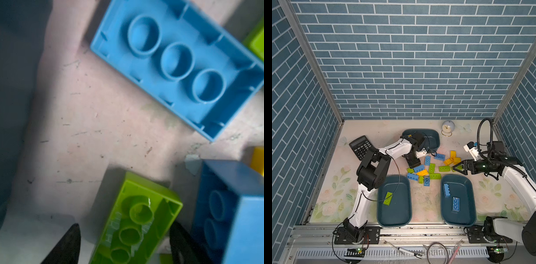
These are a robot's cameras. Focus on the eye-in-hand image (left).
tool tip to the lime green brick @ (136, 217), in tool frame
0.7 cm to the right, then 1.4 cm up, then 0.3 cm back.
Tell me the gap between the fingertips and the blue brick @ (239, 212).
Around 6.4 cm.
